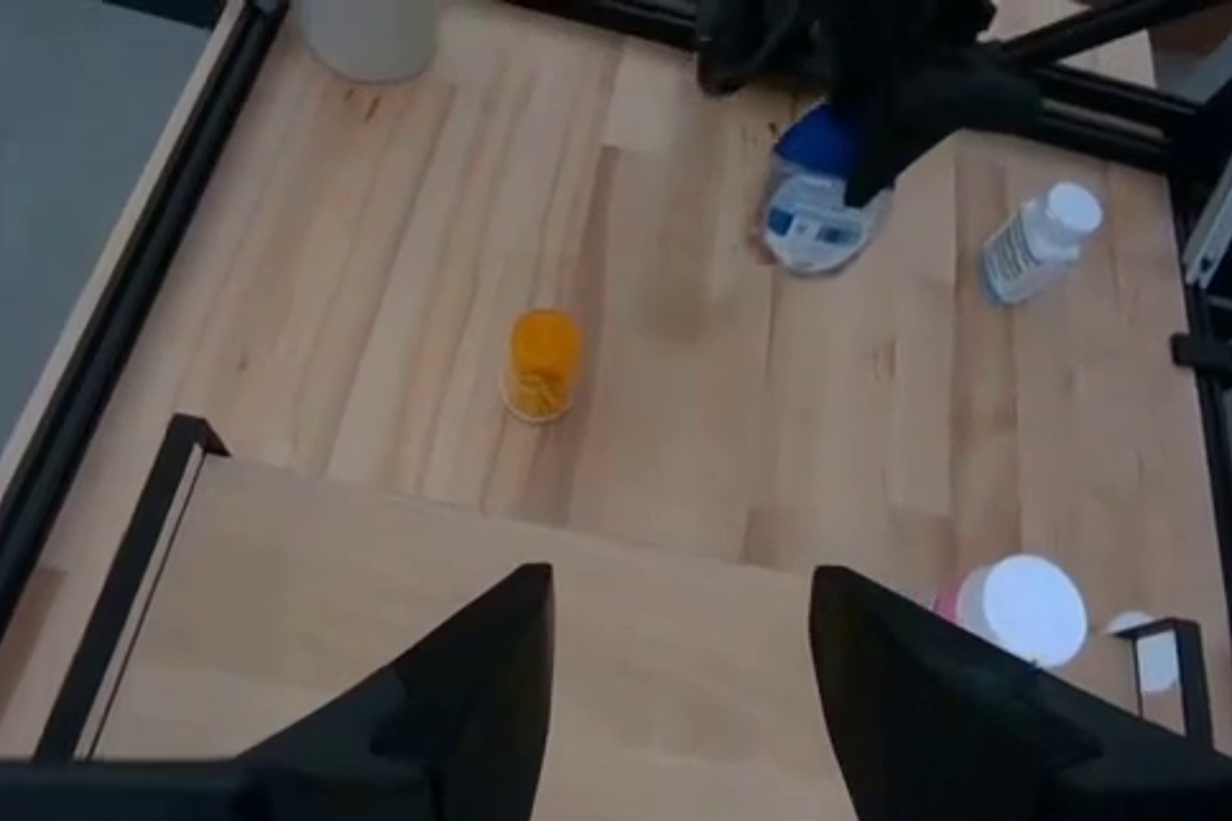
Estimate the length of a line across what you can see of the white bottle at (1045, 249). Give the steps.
Real size ≈ 5.2 cm
Opposite edges: (1012, 216), (1064, 269)
Size in pixels = √((1064 − 1012)² + (269 − 216)²) = 74 px
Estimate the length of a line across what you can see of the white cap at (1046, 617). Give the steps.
Real size ≈ 3.7 cm
Opposite edges: (985, 579), (1082, 639)
Size in pixels = √((1082 − 985)² + (639 − 579)²) = 114 px
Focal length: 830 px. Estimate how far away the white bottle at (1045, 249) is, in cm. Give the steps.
Distance from the camera = focal length × real size / size in pixels = 830 × 5.2 / 74 = 58.3 cm
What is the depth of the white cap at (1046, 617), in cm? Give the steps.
Distance from the camera = focal length × real size / size in pixels = 830 × 3.7 / 114 = 26.9 cm
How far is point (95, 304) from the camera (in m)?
0.484
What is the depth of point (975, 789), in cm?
6.9
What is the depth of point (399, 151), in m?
0.579
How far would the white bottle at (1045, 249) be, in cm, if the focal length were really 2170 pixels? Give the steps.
Distance from the camera = focal length × real size / size in pixels = 2170 × 5.2 / 74 = 152.5 cm
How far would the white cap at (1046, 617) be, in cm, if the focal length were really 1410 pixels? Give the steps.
Distance from the camera = focal length × real size / size in pixels = 1410 × 3.7 / 114 = 45.8 cm
